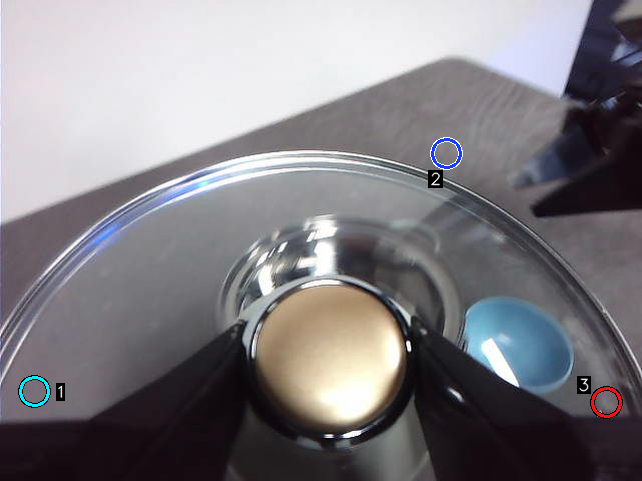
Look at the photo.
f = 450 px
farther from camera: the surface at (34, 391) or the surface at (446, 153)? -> Probably the surface at (446, 153).
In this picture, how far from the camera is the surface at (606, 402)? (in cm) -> Approximately 16.7 cm.
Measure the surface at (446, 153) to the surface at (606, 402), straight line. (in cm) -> About 74.0 cm apart.
